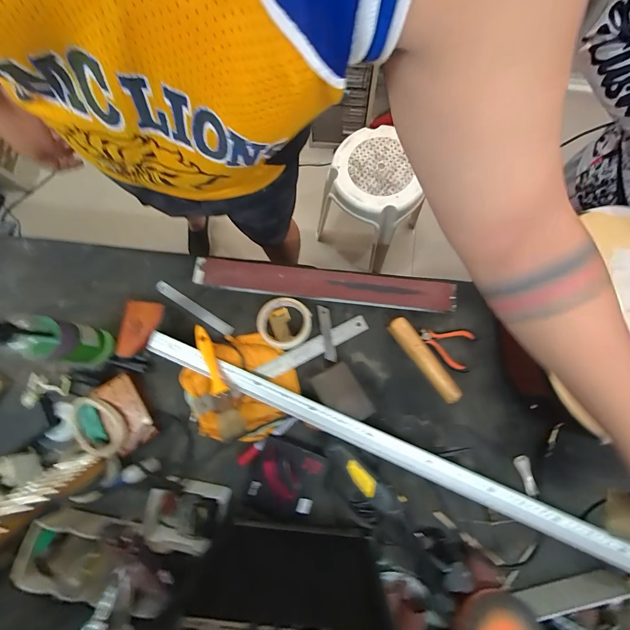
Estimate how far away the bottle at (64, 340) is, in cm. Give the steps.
Opposite edges: (0, 334), (114, 346)
True size across the line of sight ≈ 18.6 cm
Size in the image = √((114 - 0)² + (346 - 334)²) = 115 px
Focal length ≈ 310 px
Distance from the camera = focal length · true size / size in the image = 310 · 18.6 / 115 = 50.1 cm
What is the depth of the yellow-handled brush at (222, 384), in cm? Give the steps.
Opposite edges: (199, 325), (229, 440)
True size across the line of sight ≈ 19.5 cm
Size in the image = √((229 - 199)² + (440 - 325)²) = 119 px
Distance from the camera = focal length · true size / size in the image = 310 · 19.5 / 119 = 50.8 cm
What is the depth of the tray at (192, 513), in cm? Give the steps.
Opposite edges: (143, 512), (226, 512)
True size across the line of sight ≈ 13.1 cm
Size in the image = 226 - 143 = 83 px
Distance from the camera = focal length · true size / size in the image = 310 · 13.1 / 83 = 48.9 cm
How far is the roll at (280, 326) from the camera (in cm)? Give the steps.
Opposite edges: (256, 323), (312, 323)
True size across the line of sight ≈ 10.2 cm
Size in the image = 312 - 256 = 56 px
Distance from the camera = focal length · true size / size in the image = 310 · 10.2 / 56 = 56.5 cm
